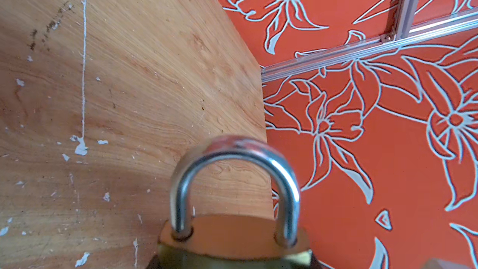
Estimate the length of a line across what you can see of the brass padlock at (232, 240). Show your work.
Actual span ≈ 4.7 cm
Edge pixels: (162, 229), (311, 253)
Span in the image = √((311 − 162)² + (253 − 229)²) = 151 px
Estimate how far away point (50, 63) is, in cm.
18.9
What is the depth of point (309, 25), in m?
0.678
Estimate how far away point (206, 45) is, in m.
0.452
